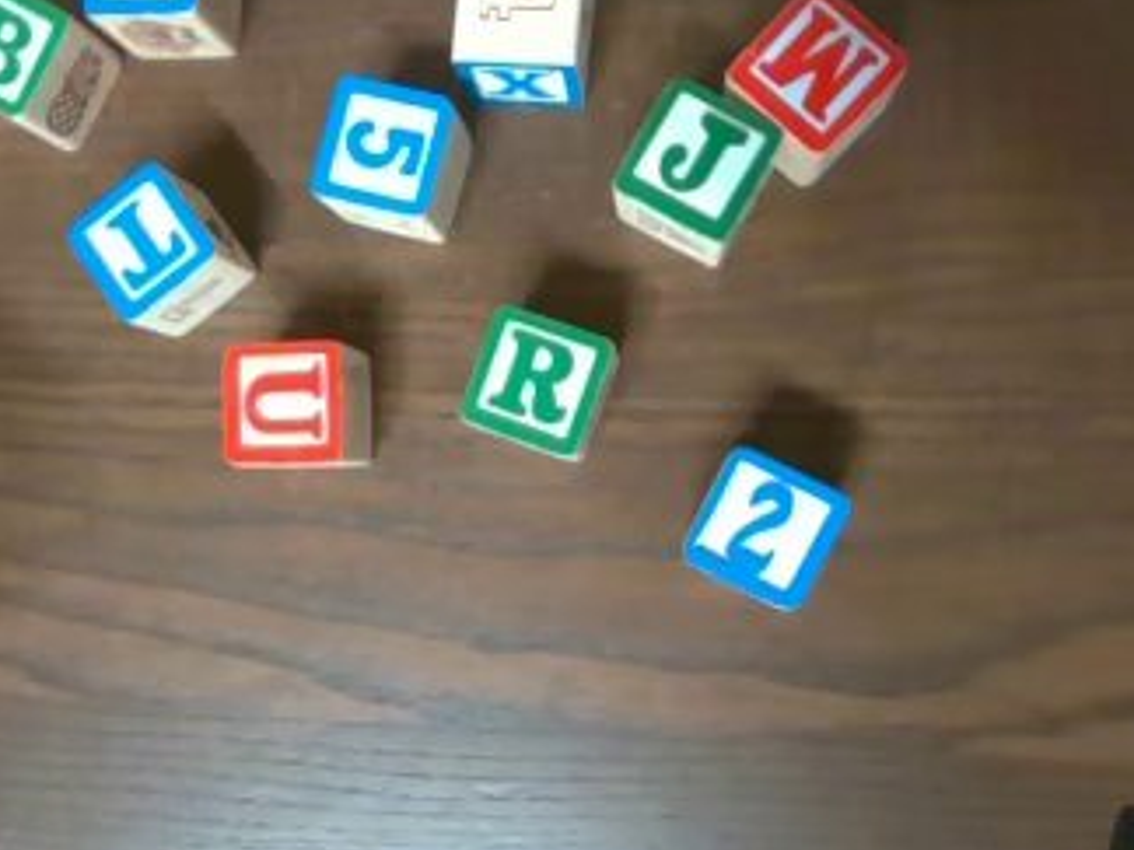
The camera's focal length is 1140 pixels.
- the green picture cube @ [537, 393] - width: 3.1cm
